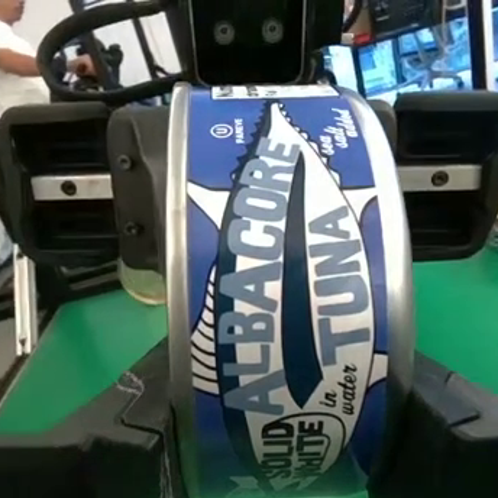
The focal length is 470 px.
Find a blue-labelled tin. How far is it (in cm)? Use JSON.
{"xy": [288, 269], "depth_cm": 6.3}
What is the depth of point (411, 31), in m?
3.49
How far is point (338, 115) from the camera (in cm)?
7.5
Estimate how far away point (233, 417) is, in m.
0.06
